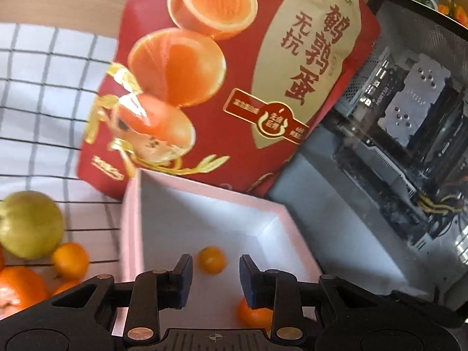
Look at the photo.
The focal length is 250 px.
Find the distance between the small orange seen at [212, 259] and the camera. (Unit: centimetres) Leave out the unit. 26.2
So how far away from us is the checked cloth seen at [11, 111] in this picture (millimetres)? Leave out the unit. 197
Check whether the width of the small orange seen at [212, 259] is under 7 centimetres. Yes
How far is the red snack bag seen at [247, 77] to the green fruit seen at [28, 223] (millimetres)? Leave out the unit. 224
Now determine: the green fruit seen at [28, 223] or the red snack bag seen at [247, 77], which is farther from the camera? red snack bag
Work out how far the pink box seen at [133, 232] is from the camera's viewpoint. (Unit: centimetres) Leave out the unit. 18.2
